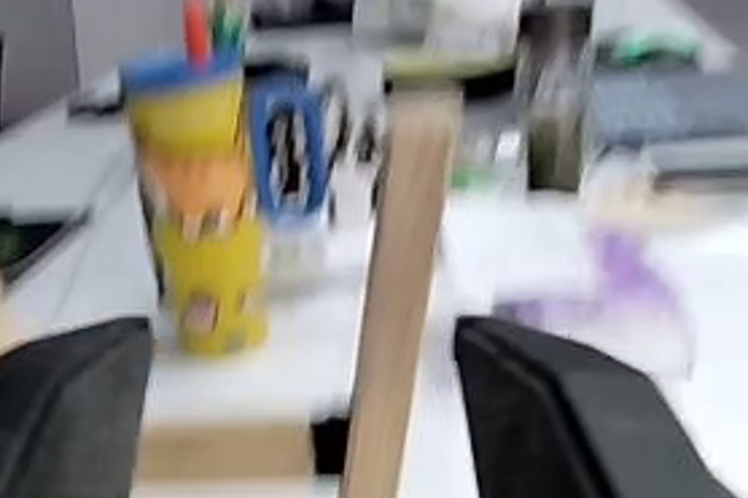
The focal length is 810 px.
**Question:** width of the yellow cartoon-printed can? Don't use digits.
**Answer:** three inches

**Question:** What's the real length of the yellow cartoon-printed can, longest dimension? Don't use digits.
**Answer:** eight inches

